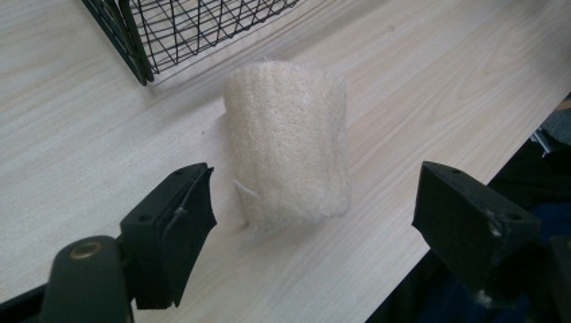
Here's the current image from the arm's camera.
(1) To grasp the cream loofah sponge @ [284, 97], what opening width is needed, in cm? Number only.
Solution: 5.6
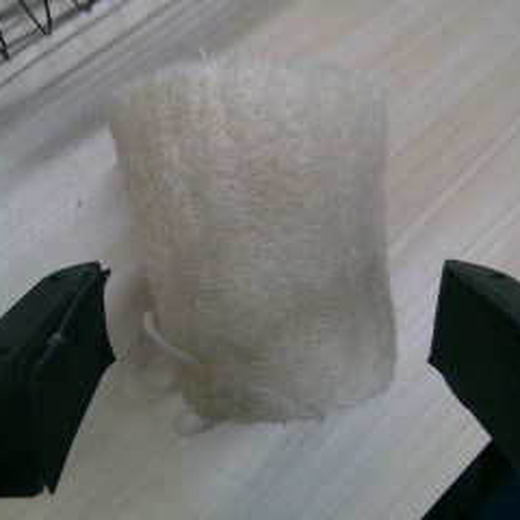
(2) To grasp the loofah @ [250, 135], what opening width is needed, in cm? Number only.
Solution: 5.3
